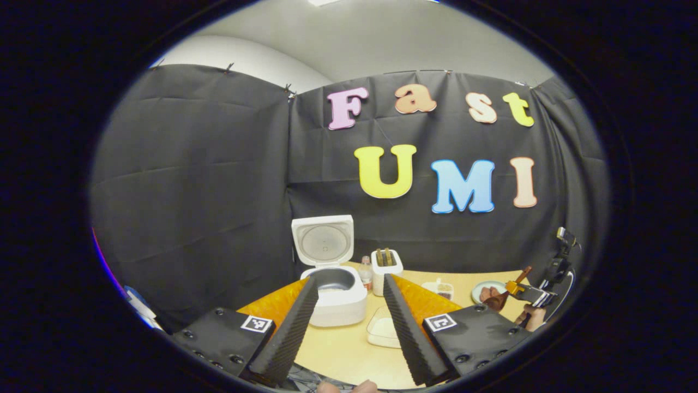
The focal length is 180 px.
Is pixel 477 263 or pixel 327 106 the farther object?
pixel 327 106

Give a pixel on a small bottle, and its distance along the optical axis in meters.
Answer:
(365, 273), 0.722 meters

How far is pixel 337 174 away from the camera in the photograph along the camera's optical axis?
108.0cm

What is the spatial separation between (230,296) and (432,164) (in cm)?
144.0

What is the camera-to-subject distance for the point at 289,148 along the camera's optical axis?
1.21 meters

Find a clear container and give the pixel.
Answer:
(384, 333)

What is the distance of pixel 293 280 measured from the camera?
117.7 centimetres

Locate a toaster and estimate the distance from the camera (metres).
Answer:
[386, 264], 0.732 metres

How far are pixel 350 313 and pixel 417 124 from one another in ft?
3.50

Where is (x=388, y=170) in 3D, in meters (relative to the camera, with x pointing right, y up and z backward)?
(0.220, 0.192, -0.957)

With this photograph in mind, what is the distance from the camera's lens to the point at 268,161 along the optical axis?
3.493ft

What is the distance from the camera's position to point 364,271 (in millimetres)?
725

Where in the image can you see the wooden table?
(338, 355)

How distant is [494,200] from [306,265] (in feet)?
4.50

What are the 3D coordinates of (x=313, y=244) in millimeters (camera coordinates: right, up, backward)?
(-160, -227, -740)

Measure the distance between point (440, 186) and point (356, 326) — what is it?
0.85 m

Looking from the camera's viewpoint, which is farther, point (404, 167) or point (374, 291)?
point (404, 167)

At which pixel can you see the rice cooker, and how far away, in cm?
(334,297), 48.9 cm

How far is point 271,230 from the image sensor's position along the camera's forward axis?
1066mm

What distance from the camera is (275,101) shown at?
1068 millimetres

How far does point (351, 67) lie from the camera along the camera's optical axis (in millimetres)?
2192
